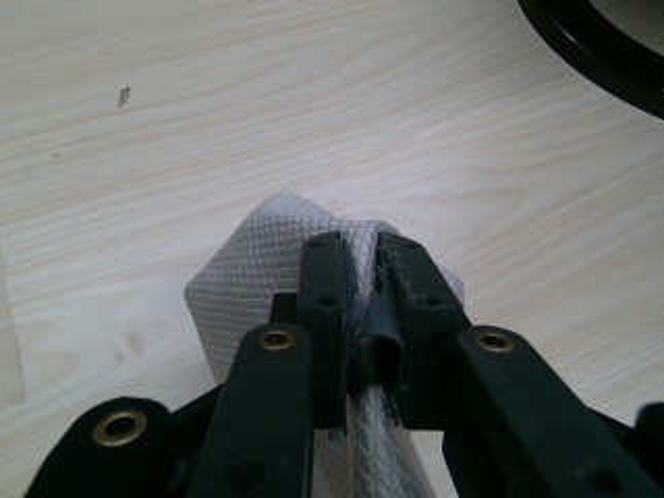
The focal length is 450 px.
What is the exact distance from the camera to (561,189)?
25.4cm

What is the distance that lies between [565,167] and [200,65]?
0.23 metres

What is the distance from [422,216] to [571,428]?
18.9cm

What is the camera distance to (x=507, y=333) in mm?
76

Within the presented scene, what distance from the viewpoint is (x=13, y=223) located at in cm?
22.1

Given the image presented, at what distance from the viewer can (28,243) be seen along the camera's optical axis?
8.52 inches

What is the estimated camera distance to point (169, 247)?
221 mm

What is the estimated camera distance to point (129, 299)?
208 mm

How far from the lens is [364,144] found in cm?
25.8

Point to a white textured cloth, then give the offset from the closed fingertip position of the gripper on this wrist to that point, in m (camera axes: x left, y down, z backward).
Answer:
(245,281), offset (0.034, 0.003, -0.028)

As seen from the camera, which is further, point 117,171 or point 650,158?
point 650,158

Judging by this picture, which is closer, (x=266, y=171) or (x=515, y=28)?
(x=266, y=171)

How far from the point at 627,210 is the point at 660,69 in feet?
0.35

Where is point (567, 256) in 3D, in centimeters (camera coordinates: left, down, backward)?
(-12.2, 0.4, -23.6)

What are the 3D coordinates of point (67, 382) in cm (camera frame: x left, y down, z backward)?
(11.4, 5.8, -19.0)

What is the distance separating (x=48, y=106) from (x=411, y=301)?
264mm

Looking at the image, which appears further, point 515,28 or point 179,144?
point 515,28

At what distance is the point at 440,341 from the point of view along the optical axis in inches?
3.15
